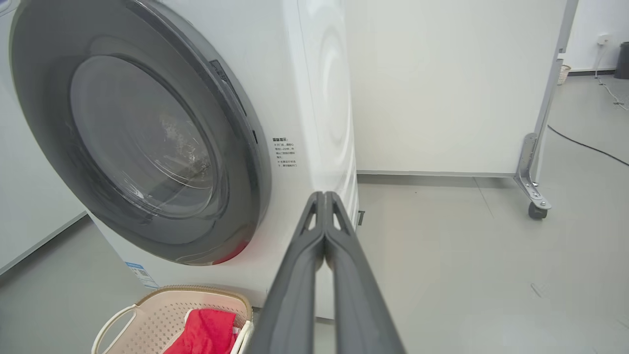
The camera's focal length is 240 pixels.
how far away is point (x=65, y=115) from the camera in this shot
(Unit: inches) About 15.1 in.
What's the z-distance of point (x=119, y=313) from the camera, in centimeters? It's about 46.2 cm away.
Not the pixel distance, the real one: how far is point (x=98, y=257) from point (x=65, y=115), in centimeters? ~72.4 cm
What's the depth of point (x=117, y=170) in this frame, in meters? About 0.456 m from the camera.
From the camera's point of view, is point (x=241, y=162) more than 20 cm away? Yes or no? yes
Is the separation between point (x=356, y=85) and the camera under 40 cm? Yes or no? no
